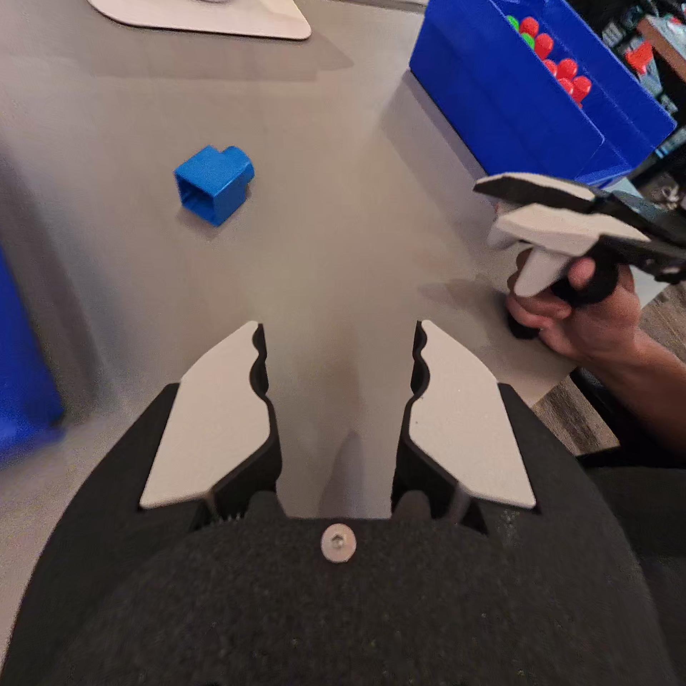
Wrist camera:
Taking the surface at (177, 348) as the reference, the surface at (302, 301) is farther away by 4cm.
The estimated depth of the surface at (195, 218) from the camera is 22cm.
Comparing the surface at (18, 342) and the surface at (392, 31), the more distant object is the surface at (392, 31).
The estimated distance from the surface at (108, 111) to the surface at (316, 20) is 31cm.
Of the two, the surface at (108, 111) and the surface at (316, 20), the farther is the surface at (316, 20).
